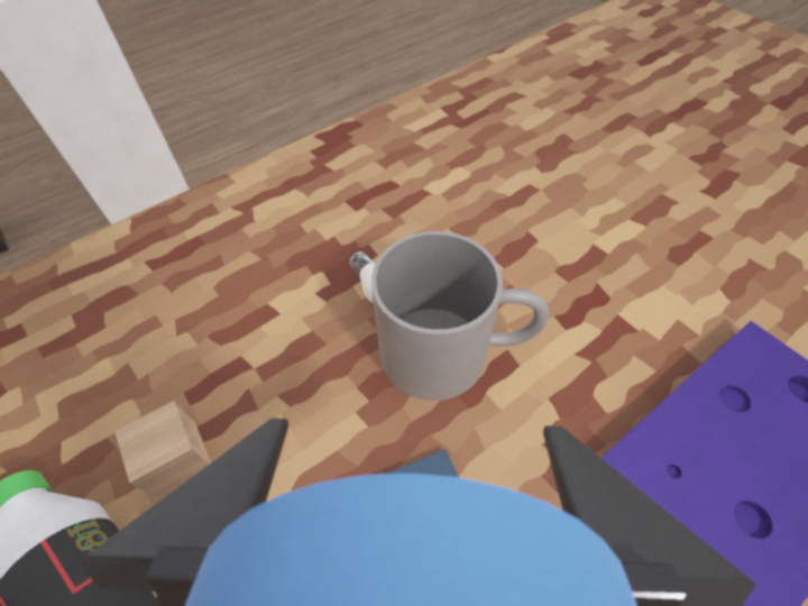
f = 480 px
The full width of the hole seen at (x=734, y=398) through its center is 2 centimetres.
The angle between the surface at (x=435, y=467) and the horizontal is 0 deg.
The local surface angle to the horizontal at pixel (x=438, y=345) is 90 deg.
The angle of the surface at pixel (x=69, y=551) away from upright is 61 deg.
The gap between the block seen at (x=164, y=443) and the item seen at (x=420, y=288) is 13 centimetres.
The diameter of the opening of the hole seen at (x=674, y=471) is 1 centimetre.
